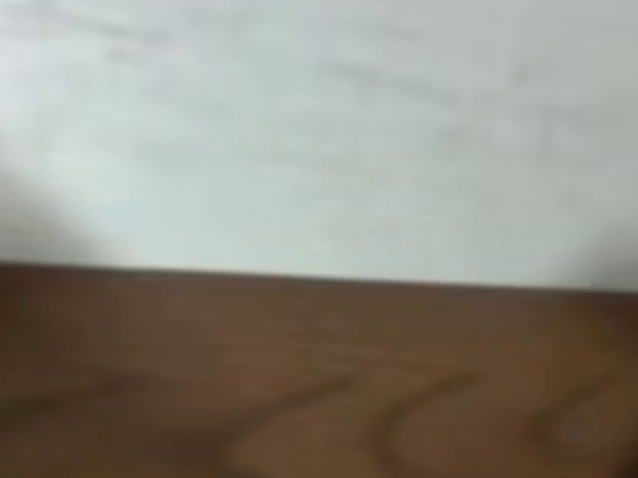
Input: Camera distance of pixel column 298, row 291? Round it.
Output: 17 inches.
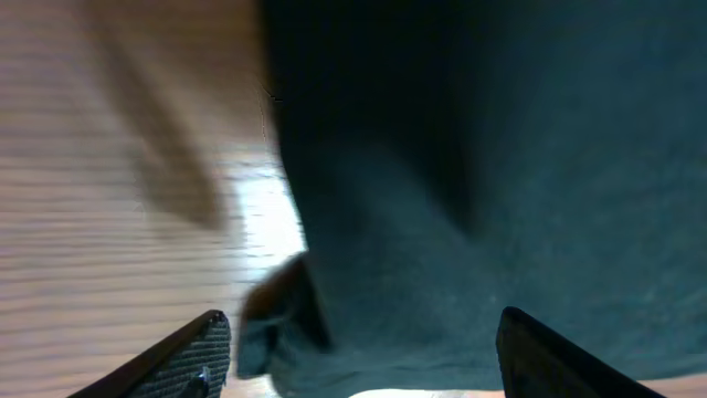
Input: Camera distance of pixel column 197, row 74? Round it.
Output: 4 inches.
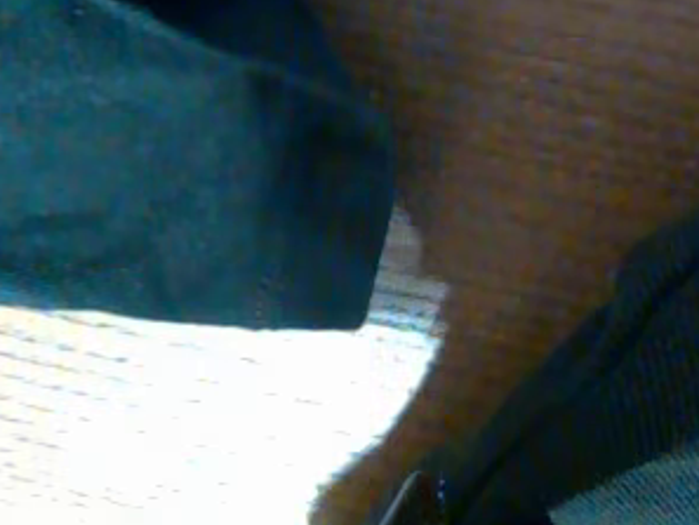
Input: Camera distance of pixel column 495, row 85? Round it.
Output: 4 inches.
